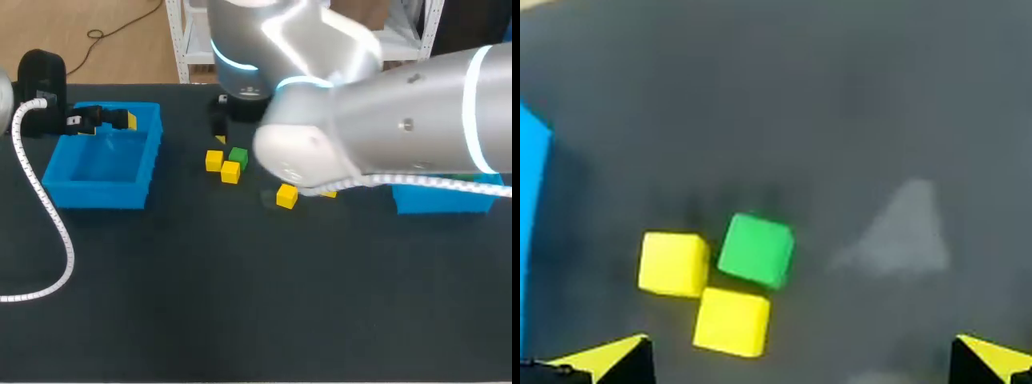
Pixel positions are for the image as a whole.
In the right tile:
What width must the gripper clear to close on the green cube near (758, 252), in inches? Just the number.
1.4
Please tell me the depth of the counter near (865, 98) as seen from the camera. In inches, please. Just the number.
10.2
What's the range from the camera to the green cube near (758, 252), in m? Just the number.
0.200
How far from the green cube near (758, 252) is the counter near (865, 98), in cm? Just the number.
12.4
